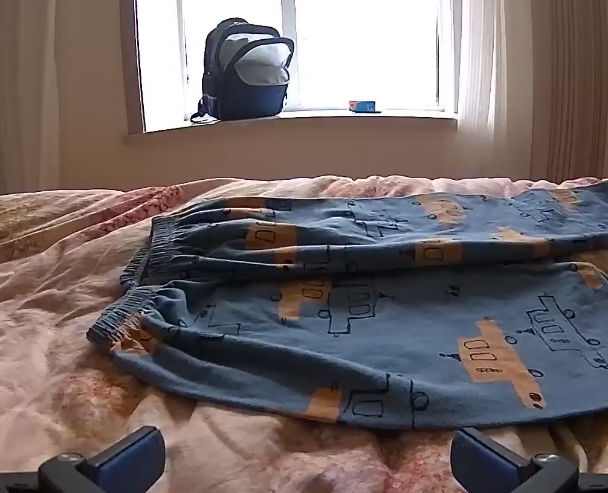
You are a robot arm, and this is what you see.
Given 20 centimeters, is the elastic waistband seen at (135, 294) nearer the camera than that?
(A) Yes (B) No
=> B
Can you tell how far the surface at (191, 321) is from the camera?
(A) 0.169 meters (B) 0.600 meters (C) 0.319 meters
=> C
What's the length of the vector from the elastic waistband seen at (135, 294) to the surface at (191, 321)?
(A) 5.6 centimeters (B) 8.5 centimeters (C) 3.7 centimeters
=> A
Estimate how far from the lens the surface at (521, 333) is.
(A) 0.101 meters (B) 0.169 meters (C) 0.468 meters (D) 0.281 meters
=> D
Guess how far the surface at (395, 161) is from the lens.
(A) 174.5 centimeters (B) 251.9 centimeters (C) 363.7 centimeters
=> A
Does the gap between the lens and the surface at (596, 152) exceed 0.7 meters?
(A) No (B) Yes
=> B
